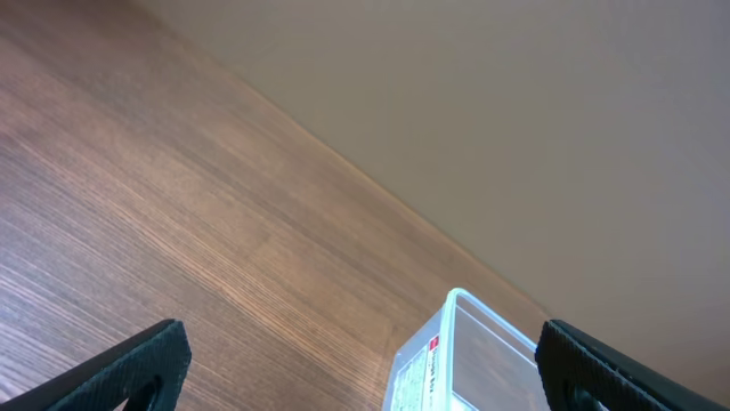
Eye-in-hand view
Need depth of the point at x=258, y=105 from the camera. Approx. 58.9 centimeters.
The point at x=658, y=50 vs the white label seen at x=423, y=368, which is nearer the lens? The white label seen at x=423, y=368.
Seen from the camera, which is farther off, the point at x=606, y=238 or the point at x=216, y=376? The point at x=606, y=238.
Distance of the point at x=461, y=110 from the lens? Approx. 57.5 centimeters.
